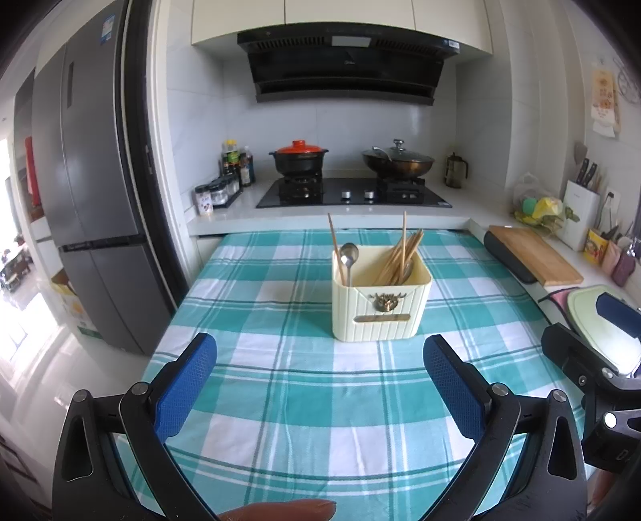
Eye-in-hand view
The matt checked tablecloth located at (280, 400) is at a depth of 0.330 m.
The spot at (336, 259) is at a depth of 0.447 m.
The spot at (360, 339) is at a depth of 0.420 m.
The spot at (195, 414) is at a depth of 0.295 m.
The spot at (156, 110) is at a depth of 0.522 m.
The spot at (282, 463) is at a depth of 0.244 m.
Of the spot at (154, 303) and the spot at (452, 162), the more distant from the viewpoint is the spot at (452, 162).
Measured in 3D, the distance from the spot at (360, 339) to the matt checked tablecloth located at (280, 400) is 0.175 m.
